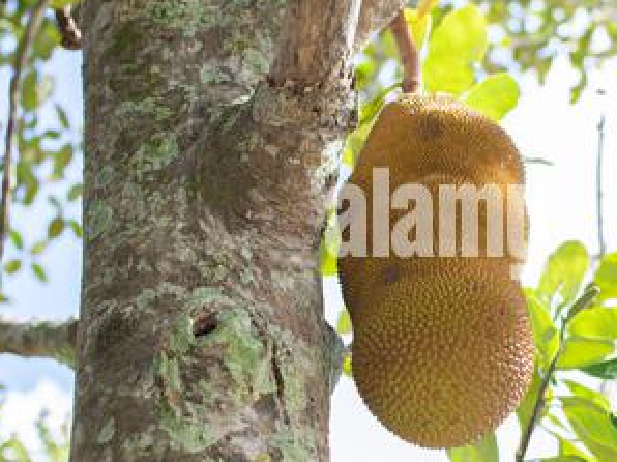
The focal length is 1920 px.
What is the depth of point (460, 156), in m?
2.387
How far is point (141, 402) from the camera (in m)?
1.870
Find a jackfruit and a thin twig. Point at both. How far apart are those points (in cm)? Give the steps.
Jackfruit: pixel (444, 297), depth ≈ 225.6 cm
Thin twig: pixel (526, 438), depth ≈ 239.7 cm
Gap across the image ≈ 20.8 cm
Depth gap = 239.7 - 225.6 = 14.1 cm
Straight-line distance = √(gap across the image² + depth gap²) = √(20.8² + 14.1²) = 25.1 cm
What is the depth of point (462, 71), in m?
2.575
